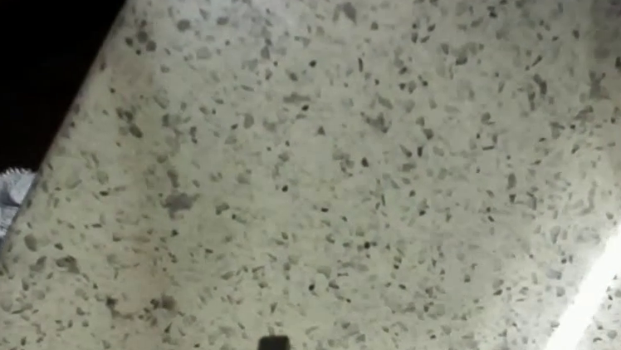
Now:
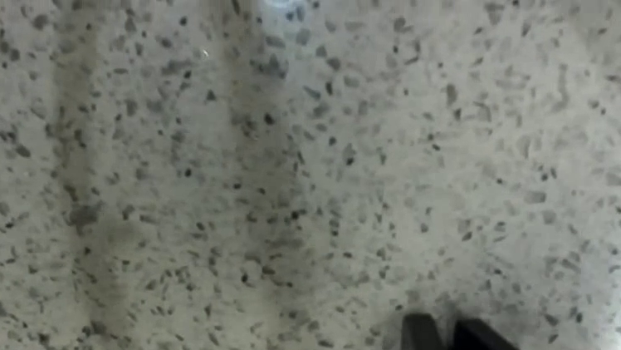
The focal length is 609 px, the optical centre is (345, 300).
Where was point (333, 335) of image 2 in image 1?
[375, 349]
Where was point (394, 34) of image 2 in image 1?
[480, 123]
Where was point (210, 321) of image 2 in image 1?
[272, 317]
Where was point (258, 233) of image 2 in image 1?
[333, 253]
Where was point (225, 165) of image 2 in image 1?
[319, 190]
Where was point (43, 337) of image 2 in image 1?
[110, 301]
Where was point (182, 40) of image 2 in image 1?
[308, 78]
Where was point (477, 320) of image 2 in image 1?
moved
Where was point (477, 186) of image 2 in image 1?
[514, 256]
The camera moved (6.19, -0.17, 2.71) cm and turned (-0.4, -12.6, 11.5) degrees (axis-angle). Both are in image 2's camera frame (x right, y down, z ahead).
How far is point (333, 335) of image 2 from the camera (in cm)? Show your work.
In image 1: (375, 349)
Lens distortion: small
Corrected for the turn = (375, 349) rotated by (0.4, 12.6, -11.5) degrees = (521, 325)
Shift in x = 521 - 333 = 188 px
Pixels from centre = 521 - 345 = 176 px
Depth = (focal length * move right - pixels from centre * move ahead) / shift = (609 * 6.19 - 176 * 2.71) / 188 = (3769.71 - 476.96) / 188 = 3292.75 / 188 = 17.5 cm
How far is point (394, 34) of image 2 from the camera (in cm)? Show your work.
In image 1: (480, 123)
Lens distortion: small
Corrected for the turn = (480, 123) rotated by (0.4, 12.6, -11.5) degrees = (587, 67)
Shift in x = 587 - 394 = 193 px
Pixels from centre = 587 - 345 = 242 px
Depth = (focal length * move right - pixels from centre * move ahead) / shift = (609 * 6.19 - 242 * 2.71) / 193 = (3769.71 - 655.82) / 193 = 3113.89 / 193 = 16.1 cm
